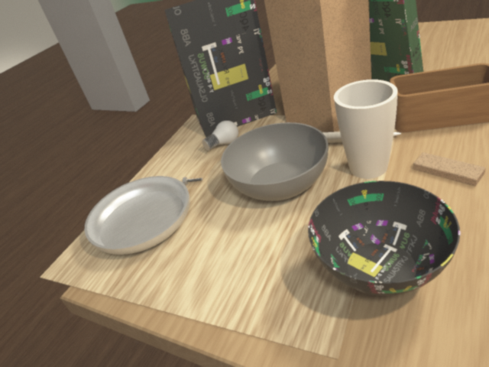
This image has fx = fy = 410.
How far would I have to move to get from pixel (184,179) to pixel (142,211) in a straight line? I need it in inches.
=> approx. 2.5 inches
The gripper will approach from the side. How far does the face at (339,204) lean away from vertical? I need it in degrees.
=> approx. 20 degrees
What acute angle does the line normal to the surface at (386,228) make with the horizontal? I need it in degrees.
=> approx. 38 degrees
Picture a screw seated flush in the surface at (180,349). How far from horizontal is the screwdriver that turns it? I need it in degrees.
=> approx. 0 degrees
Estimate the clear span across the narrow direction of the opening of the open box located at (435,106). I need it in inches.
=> approx. 1.9 inches
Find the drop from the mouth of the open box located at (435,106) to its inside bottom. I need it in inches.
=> approx. 1.7 inches
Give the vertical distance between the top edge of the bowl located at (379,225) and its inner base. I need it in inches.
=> approx. 1.9 inches
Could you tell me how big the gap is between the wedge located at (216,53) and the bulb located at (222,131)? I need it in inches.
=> approx. 0.7 inches
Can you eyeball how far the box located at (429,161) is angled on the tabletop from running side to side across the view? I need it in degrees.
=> approx. 43 degrees
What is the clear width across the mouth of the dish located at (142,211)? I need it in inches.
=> approx. 4.5 inches
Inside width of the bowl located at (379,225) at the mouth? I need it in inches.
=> approx. 4.2 inches
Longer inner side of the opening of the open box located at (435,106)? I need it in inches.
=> approx. 4.2 inches
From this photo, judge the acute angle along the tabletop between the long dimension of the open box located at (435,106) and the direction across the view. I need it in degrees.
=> approx. 7 degrees
